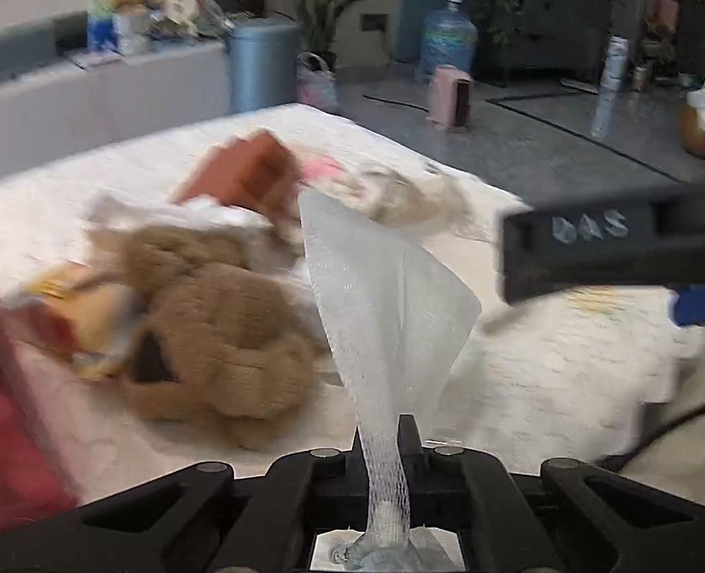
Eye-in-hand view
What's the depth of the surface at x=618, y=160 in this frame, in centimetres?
174.6 cm
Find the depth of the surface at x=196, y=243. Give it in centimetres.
25.6 cm
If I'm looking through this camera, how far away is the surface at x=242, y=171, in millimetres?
305 mm
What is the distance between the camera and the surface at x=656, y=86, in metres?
3.398 m
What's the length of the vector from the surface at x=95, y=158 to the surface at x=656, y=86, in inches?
164.6 in
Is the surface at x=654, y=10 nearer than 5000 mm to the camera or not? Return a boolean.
True
